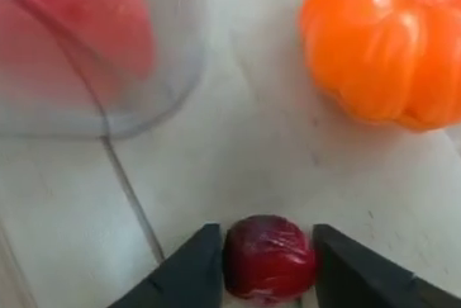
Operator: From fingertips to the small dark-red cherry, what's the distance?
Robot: 1.5 cm
